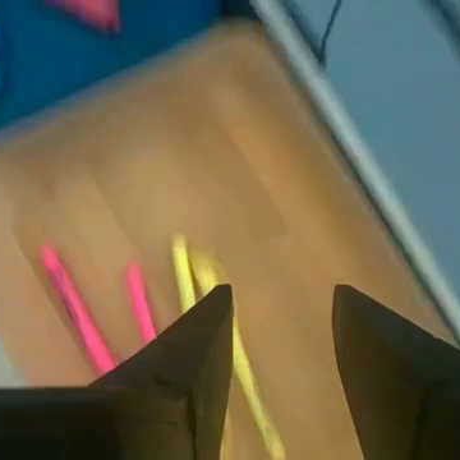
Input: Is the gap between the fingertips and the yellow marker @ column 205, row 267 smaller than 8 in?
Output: yes
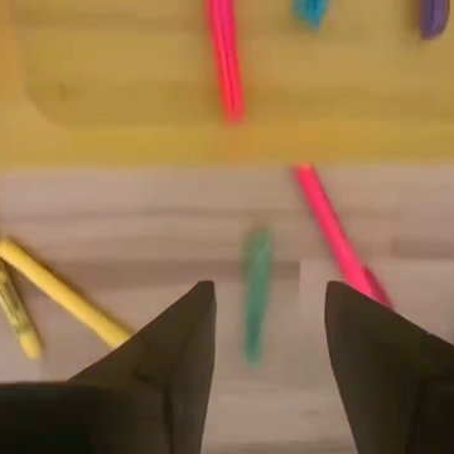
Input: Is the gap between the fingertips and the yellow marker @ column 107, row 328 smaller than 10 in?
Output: yes
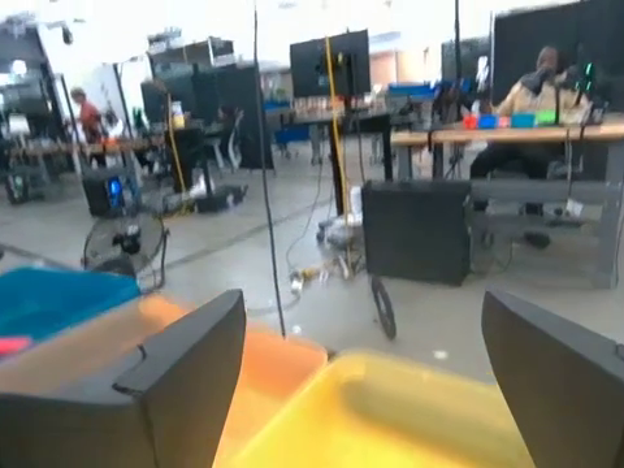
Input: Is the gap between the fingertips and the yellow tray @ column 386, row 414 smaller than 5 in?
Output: no
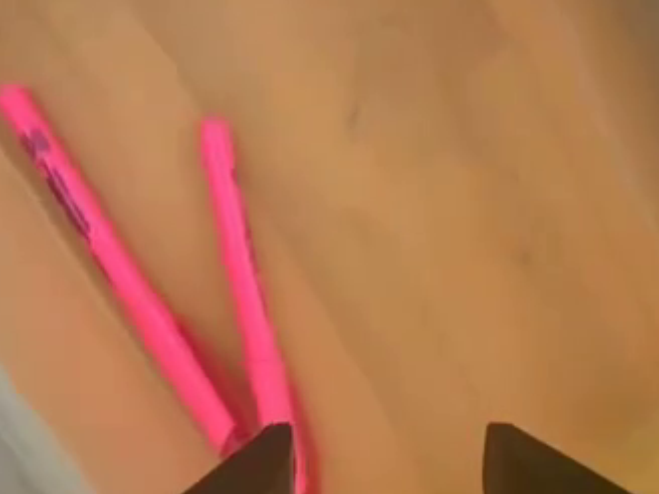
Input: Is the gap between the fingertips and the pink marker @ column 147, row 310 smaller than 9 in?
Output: yes
